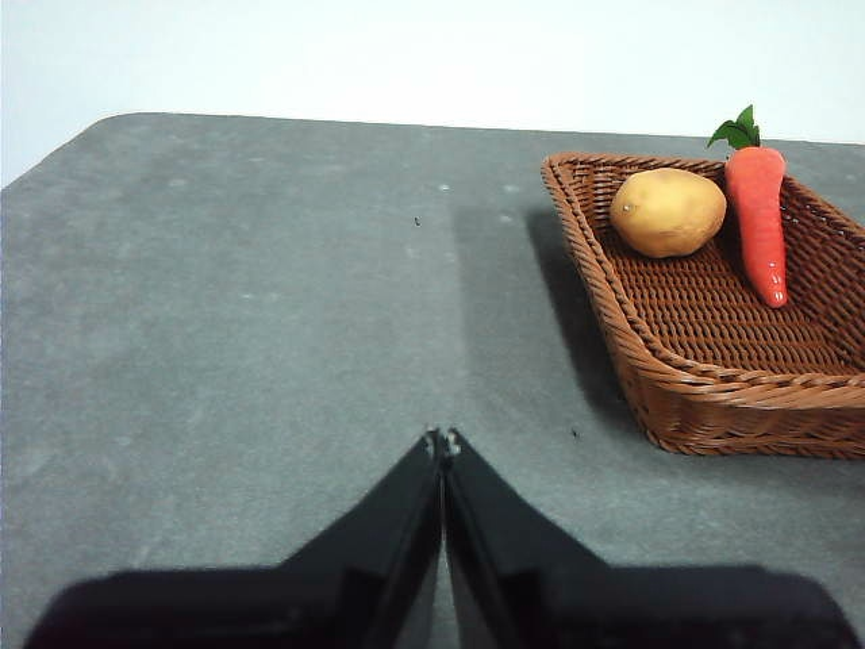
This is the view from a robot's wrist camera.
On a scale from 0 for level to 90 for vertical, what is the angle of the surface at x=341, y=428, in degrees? 0°
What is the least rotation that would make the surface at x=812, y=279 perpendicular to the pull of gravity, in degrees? 64°
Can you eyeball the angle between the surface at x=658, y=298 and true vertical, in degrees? 89°
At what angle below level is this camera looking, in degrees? 34°
